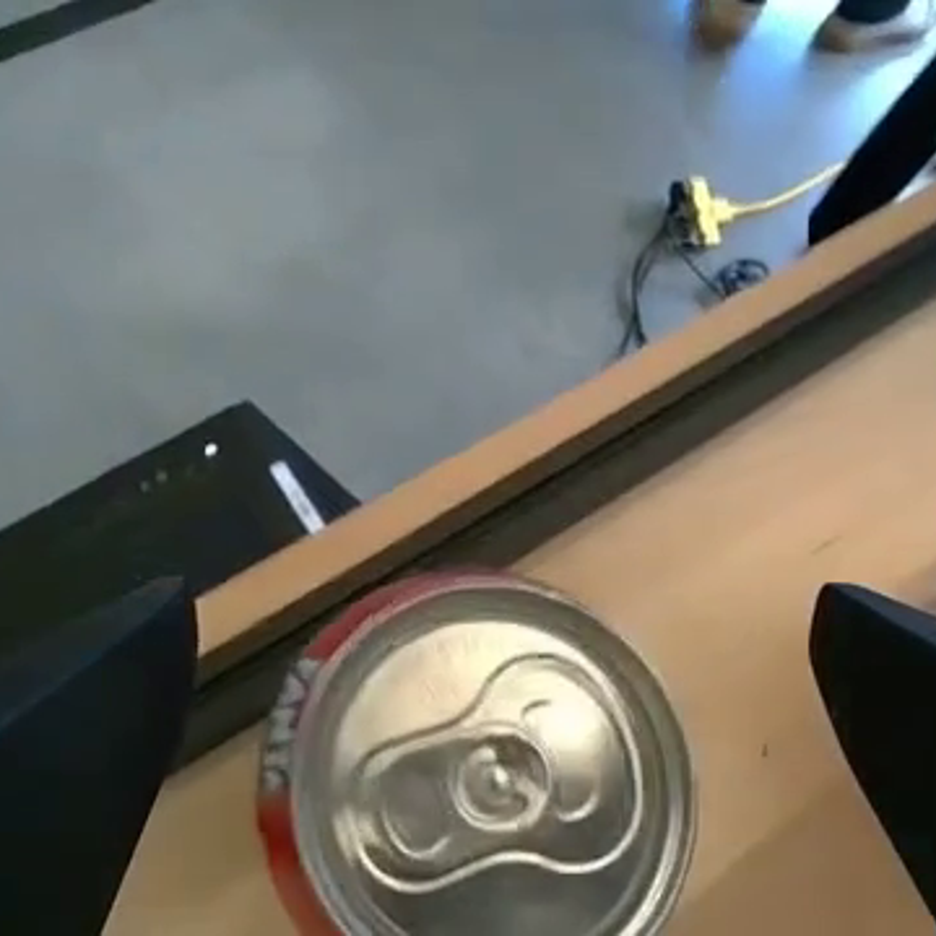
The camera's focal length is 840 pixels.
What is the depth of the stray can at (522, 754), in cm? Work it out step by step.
Physical span ≈ 6.0 cm
Edge pixels: (263, 754), (687, 754)
Span in pixels = 687 - 263 = 424 px
Depth = focal length · physical span / span in pixels = 840 · 6.0 / 424 = 11.9 cm
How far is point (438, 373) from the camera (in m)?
1.178
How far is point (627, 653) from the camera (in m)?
0.125
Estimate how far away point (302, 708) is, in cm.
11.9
